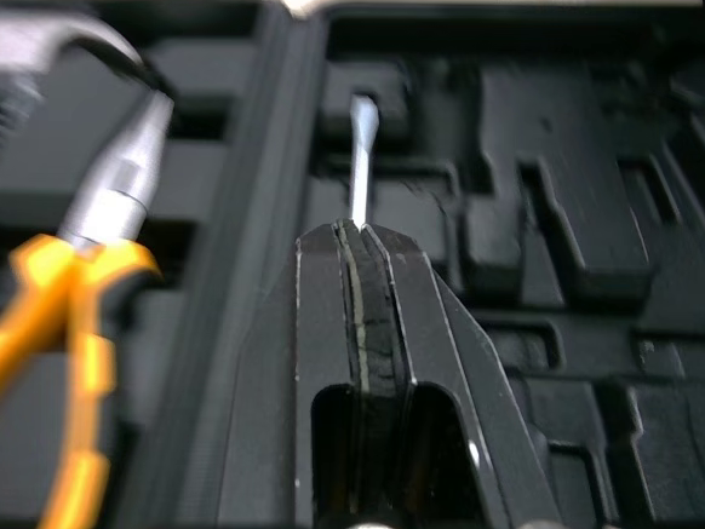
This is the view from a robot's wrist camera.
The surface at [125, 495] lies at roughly 9.0 cm from the camera.
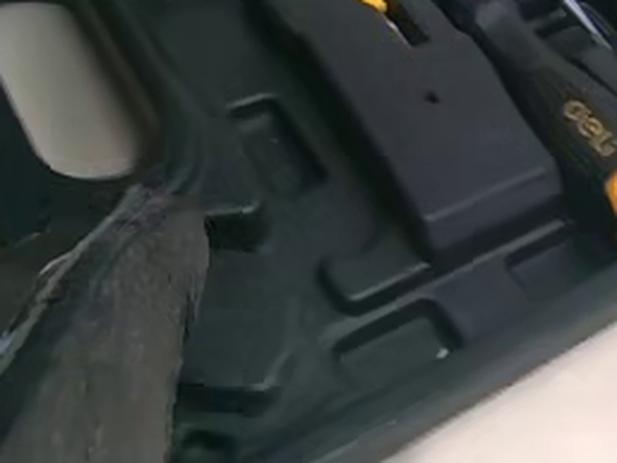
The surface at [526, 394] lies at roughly 20.8 cm from the camera.
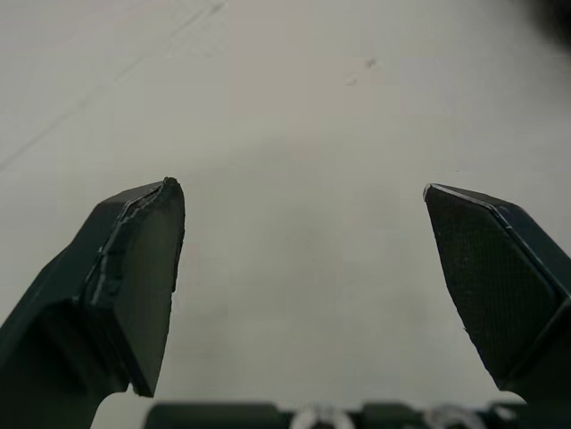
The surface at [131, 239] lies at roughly 6.3 cm from the camera.
